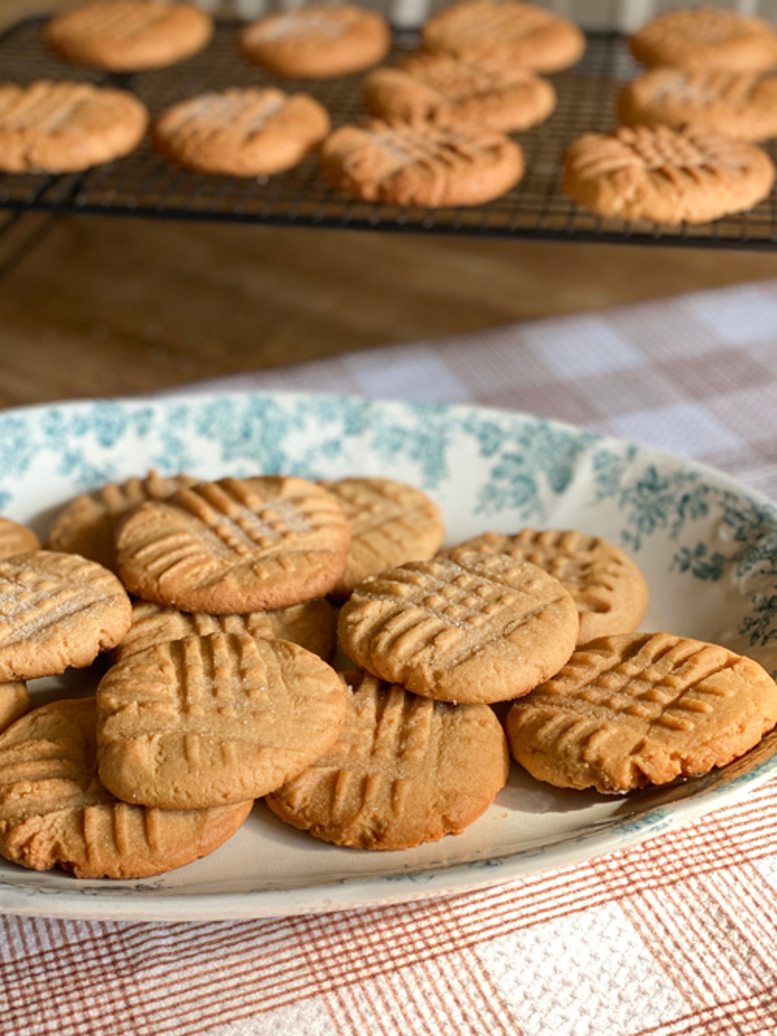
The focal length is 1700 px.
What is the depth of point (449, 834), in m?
0.411
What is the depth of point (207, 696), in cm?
41.0
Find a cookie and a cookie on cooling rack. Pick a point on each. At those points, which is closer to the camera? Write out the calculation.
Cookie: at (215, 721), depth ≈ 40.3 cm
Cookie on cooling rack: at (421, 163), depth ≈ 57.1 cm
Depths: 40.3 < 57.1
Answer: cookie
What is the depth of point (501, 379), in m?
0.672
